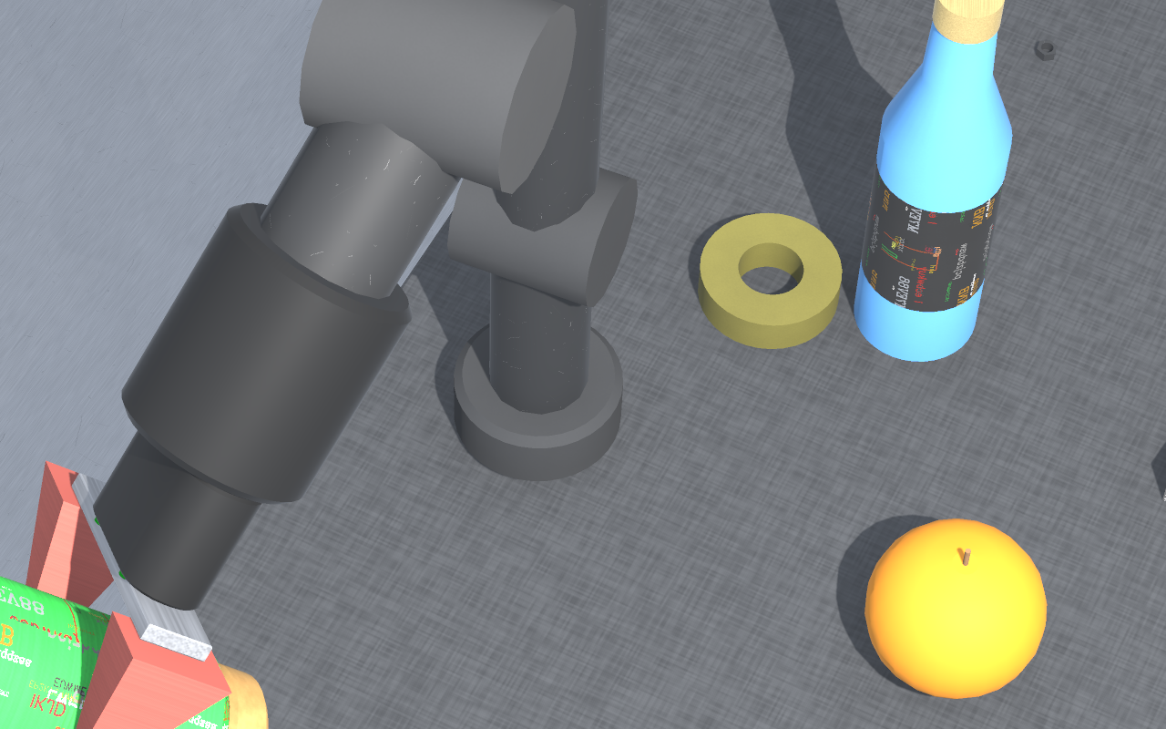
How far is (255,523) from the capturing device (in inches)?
62.76

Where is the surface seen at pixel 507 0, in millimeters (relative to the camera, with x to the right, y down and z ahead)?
(-23, -109, 1027)

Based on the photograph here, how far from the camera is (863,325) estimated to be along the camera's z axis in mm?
1664

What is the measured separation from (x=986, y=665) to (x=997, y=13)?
11.21 inches

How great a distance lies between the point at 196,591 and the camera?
106.8 centimetres

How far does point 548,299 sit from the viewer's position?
152.2cm

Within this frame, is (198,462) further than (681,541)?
No

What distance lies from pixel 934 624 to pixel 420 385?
294 mm

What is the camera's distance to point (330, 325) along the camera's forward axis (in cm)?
103.8

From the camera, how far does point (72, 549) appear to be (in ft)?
3.68

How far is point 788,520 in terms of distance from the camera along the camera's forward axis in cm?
160.3

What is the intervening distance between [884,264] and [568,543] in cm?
19.9

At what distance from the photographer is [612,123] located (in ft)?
5.72

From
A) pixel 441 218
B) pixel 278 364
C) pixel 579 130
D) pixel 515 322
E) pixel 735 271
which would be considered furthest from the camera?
pixel 441 218

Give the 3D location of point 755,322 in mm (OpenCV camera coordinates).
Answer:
(83, -20, 1648)

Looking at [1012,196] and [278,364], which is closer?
[278,364]

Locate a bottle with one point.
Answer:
[935,191]

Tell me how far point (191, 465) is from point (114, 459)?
160.0cm
